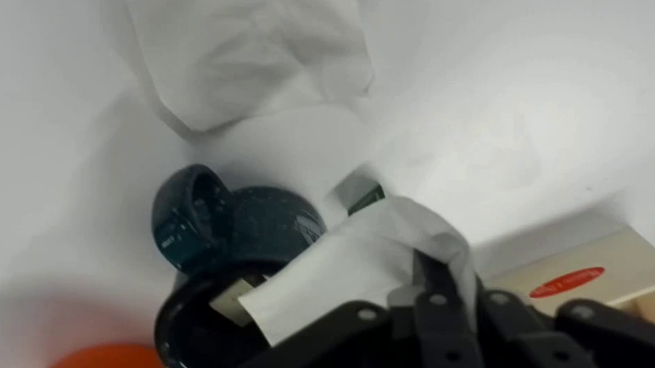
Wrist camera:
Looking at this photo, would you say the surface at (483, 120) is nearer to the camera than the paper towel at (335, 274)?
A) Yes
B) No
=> B)
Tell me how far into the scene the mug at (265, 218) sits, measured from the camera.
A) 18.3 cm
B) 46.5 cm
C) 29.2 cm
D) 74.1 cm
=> C)
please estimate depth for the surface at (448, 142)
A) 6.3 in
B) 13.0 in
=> B)
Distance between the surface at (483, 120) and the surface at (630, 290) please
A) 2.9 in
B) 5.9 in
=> B)
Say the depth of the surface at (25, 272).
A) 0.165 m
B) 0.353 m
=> B)
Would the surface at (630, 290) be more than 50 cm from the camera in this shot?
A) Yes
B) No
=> B)
